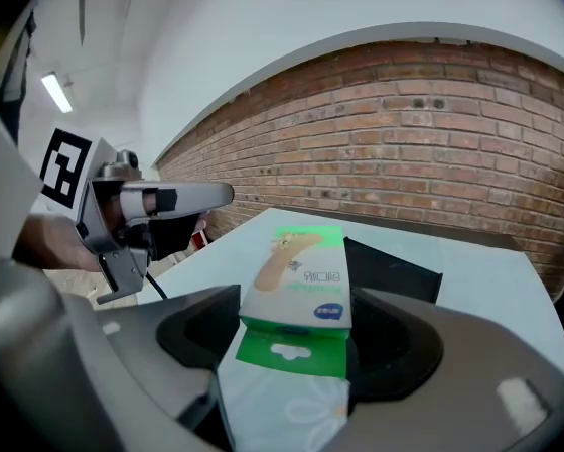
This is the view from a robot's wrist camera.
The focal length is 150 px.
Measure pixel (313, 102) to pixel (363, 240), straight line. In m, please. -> Approx. 0.575 metres.
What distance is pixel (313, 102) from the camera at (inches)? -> Approx. 19.6 inches.
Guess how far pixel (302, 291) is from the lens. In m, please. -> Approx. 0.090 metres.
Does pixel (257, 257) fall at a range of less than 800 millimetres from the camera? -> Yes.
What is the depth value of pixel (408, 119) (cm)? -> Approx. 33.3 centimetres.
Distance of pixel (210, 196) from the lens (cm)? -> Approx. 13.6 centimetres.
